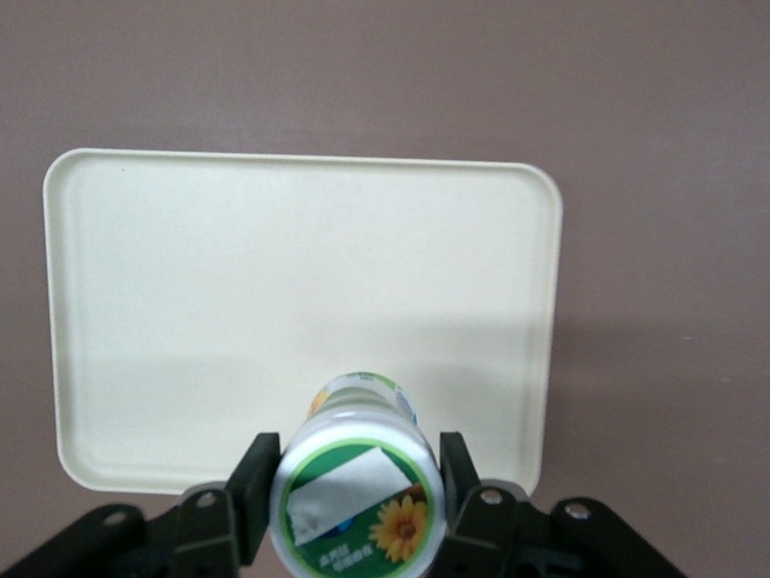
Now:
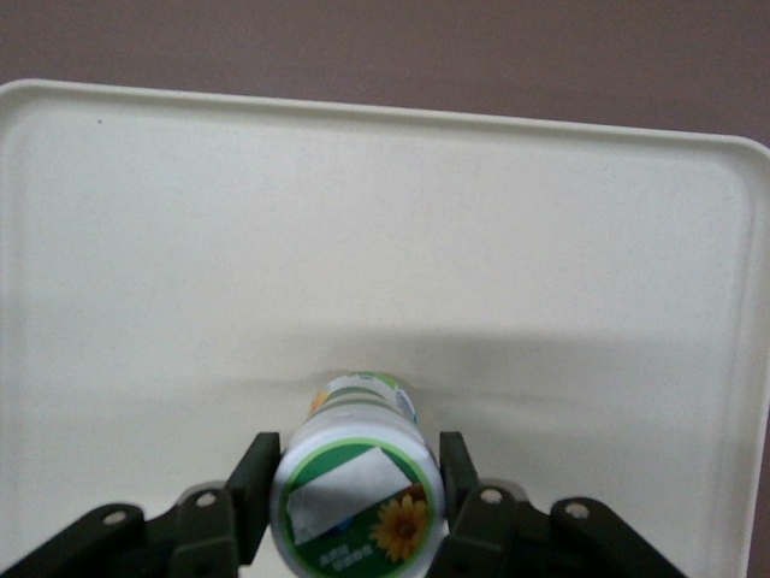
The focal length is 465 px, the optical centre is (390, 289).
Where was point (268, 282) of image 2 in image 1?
[232, 267]
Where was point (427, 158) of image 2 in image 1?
[326, 184]
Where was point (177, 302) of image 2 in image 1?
[176, 282]
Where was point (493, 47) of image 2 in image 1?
[366, 110]
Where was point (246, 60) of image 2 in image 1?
[210, 127]
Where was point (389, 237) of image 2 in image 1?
[305, 236]
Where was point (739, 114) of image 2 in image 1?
[530, 146]
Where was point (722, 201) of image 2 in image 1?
[521, 204]
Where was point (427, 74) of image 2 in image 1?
[324, 130]
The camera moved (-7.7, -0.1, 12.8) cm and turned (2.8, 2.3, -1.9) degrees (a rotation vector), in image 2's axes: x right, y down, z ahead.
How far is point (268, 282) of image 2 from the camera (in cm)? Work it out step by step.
Same point in image 1: (232, 267)
Lens distortion: small
With the camera's turn undone = (232, 267) rotated by (-2.8, -2.3, 1.9) degrees = (212, 284)
Disparity in x = 212 - 268 = -56 px
Pixels from centre = 212 - 390 = -178 px
Depth = (focal length * move right - pixels from centre * move ahead) / disparity = (465 * (-7.7) - (-178) * 12.8) / (-56) = (-3580.5 - (-2278.4)) / (-56) = -1302.1 / (-56) = 23.3 cm
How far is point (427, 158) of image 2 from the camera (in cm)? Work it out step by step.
Same point in image 1: (326, 184)
Lens distortion: small
With the camera's turn undone = (326, 184) rotated by (-2.8, -2.3, 1.9) degrees = (311, 205)
Disparity in x = 311 - 427 = -116 px
Pixels from centre = 311 - 390 = -79 px
Depth = (focal length * move right - pixels from centre * move ahead) / disparity = (465 * (-7.7) - (-79) * 12.8) / (-116) = (-3580.5 - (-1011.2)) / (-116) = -2569.3 / (-116) = 22.1 cm
